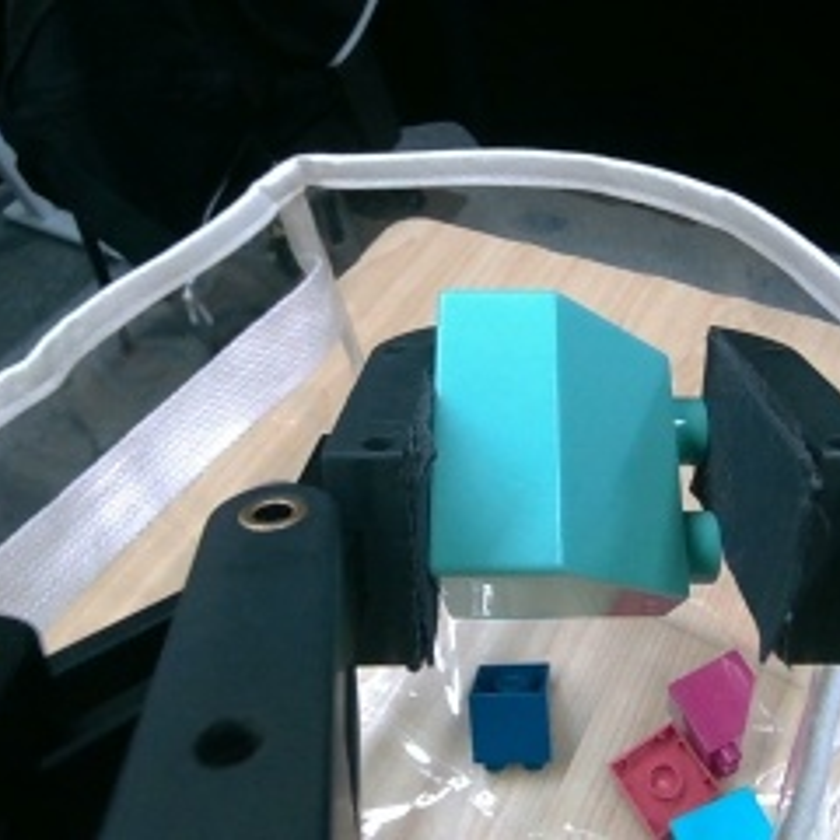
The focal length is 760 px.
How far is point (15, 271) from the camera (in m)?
1.749
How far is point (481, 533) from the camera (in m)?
0.089
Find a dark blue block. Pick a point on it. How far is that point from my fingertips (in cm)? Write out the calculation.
Where the fingertips would meet: pixel (565, 387), depth ≈ 10.8 cm
Dark blue block: pixel (512, 715), depth ≈ 30.3 cm
Forward = object depth − fingertip depth = 30.3 − 10.8 = 19.5 cm
Right of the fingertips ≈ -1.2 cm
Down from the fingertips ≈ 12.2 cm
Distance = √(forward² + right² + down²) = √(19.5² + (-1.2)² + 12.2²) = 23.0 cm
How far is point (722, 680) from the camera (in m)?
0.292
